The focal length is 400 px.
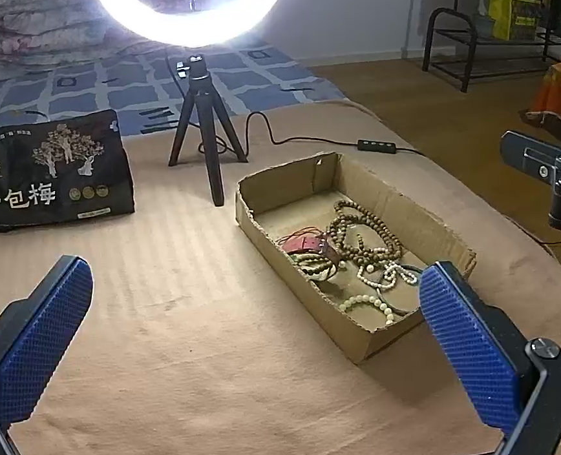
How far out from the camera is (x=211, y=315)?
0.403 metres

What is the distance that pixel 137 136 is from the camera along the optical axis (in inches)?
27.84

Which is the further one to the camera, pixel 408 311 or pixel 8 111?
pixel 8 111

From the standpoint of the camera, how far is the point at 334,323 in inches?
14.29

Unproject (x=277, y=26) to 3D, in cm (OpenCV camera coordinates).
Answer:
(-0.5, -95.6, 172.7)

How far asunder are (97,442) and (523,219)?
116.4 cm

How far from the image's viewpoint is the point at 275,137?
0.698 m

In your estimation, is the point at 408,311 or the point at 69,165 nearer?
the point at 408,311

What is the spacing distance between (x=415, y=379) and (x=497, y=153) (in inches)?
49.60

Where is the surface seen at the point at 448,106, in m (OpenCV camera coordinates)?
(0.766, -0.512, 1.623)

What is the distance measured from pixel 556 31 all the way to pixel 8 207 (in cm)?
285.7

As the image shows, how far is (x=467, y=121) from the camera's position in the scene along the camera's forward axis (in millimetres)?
1519

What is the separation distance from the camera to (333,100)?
82.8cm

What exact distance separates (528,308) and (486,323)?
0.408 meters

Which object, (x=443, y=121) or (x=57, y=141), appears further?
(x=443, y=121)

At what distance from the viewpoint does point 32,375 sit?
0.241ft

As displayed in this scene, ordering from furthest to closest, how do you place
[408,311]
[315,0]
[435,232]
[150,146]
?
[315,0], [150,146], [435,232], [408,311]

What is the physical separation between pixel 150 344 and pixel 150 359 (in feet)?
0.057

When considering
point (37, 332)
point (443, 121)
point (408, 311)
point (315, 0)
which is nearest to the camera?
point (37, 332)

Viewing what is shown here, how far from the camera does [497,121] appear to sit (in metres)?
1.533

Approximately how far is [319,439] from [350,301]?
15.1 cm

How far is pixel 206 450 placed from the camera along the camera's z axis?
0.963 feet

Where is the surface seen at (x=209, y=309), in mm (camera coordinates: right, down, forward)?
(-72, 88, 408)
